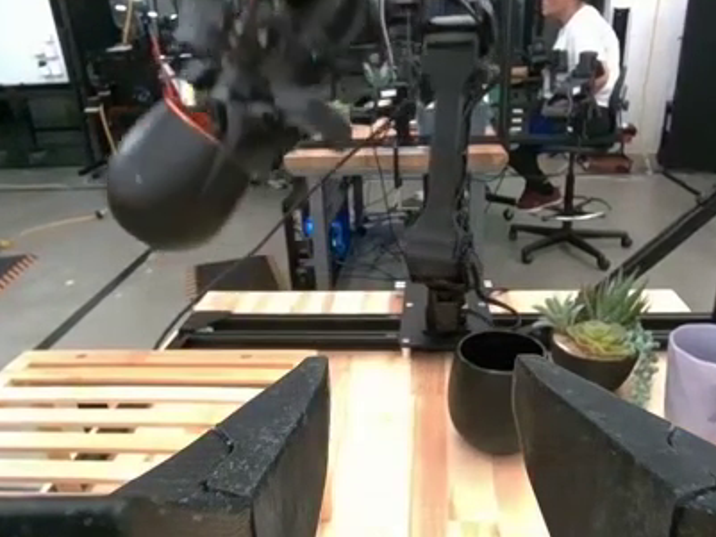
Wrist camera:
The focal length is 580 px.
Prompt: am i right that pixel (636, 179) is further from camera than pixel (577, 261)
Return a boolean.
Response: True

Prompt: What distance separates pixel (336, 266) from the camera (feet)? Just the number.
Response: 9.9

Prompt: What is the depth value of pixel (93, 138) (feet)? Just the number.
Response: 16.9

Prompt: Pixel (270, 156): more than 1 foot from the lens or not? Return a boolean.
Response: True

